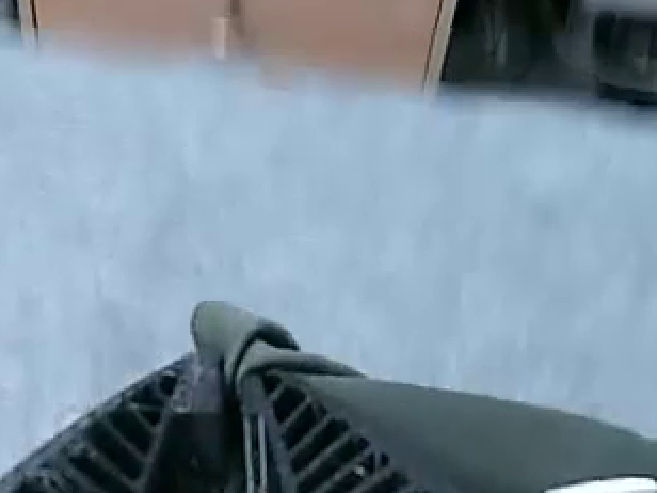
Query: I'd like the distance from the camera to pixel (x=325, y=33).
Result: 1.083m
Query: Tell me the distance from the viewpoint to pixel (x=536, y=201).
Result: 0.409m
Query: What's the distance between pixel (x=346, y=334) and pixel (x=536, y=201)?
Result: 0.108m
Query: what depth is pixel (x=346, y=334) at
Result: 0.356m
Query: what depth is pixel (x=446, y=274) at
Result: 0.378m
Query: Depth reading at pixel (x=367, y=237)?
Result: 0.389m
